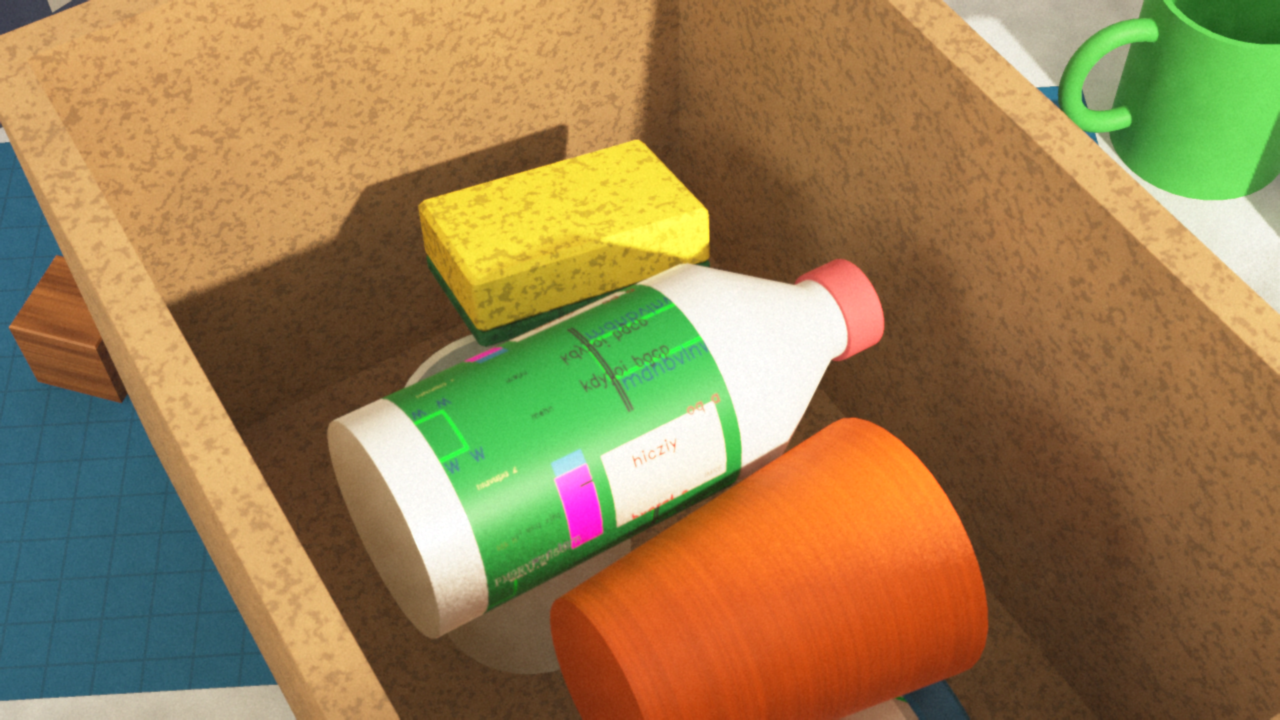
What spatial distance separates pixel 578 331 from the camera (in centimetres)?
47.8

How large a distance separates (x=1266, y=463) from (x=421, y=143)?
32.2cm

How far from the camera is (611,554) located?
1.894 ft

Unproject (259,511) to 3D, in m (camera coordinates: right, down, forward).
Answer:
(-0.093, 0.037, 0.404)

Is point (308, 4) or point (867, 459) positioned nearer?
point (867, 459)

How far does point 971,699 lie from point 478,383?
0.247 meters

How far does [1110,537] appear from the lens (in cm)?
53.3

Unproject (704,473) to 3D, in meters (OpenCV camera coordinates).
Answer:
(0.019, 0.033, 0.481)

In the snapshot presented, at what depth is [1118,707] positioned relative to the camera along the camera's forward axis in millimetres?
580

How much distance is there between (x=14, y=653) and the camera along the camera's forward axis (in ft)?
2.052

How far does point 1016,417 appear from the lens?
55.2 centimetres

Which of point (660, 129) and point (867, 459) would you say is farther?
point (660, 129)

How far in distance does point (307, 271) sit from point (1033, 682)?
0.312 metres

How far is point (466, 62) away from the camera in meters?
0.600

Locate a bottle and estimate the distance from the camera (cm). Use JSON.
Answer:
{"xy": [588, 430], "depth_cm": 46.0}

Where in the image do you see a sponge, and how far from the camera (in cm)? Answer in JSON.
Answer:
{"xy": [560, 238], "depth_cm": 55.9}

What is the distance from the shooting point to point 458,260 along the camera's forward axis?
1.817 ft

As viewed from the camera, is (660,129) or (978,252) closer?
(978,252)

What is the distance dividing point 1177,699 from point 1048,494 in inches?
3.05
